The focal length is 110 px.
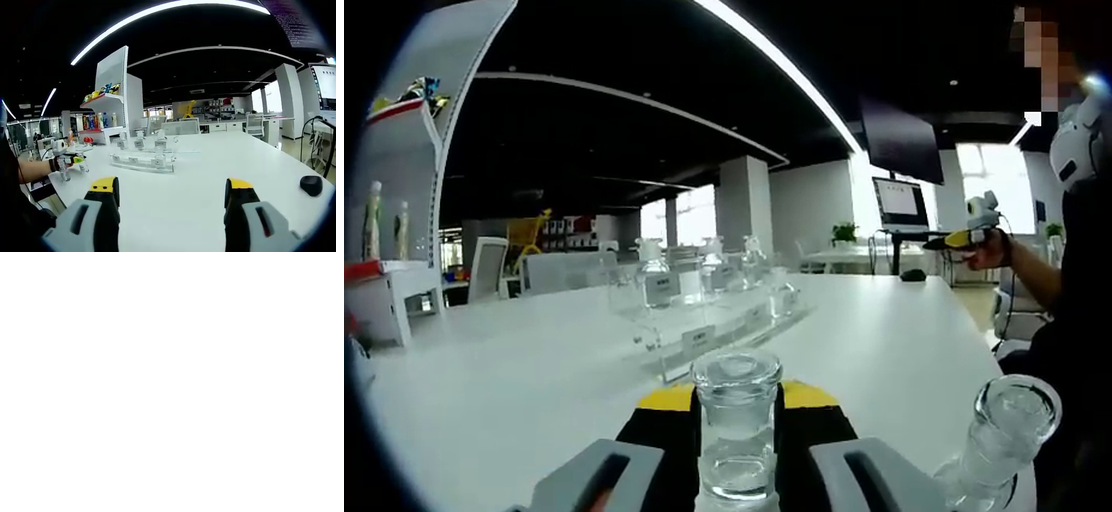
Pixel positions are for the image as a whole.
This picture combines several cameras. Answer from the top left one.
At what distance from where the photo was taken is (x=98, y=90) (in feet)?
4.695

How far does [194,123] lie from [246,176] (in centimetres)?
103.1

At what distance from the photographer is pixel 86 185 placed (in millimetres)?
265

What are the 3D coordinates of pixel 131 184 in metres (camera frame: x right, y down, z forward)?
(-0.135, 0.192, 0.310)

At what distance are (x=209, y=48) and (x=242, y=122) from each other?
204.9cm

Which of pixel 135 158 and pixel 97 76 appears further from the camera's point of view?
pixel 97 76

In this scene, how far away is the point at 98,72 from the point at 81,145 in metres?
1.239

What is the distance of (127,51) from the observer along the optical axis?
1.254 meters

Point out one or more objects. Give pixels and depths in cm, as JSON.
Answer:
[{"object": "rack", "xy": [141, 162], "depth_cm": 43.4}]

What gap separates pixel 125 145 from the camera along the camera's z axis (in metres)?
0.512

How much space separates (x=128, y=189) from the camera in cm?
28.2

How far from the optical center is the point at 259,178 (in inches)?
9.21

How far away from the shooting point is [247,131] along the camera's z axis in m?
2.135

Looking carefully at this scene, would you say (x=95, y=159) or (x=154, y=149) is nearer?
(x=154, y=149)

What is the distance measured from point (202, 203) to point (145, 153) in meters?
0.313

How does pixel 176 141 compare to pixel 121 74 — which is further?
pixel 121 74

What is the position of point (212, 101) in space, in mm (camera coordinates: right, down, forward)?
(2308, -1441, 5948)

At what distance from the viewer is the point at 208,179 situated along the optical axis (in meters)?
0.313
